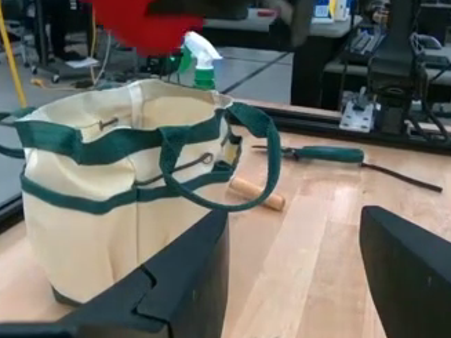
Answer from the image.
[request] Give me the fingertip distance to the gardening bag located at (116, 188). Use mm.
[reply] Around 232 millimeters.
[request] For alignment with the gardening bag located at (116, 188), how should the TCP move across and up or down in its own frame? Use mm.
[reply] Left by 106 millimeters, down by 81 millimeters.
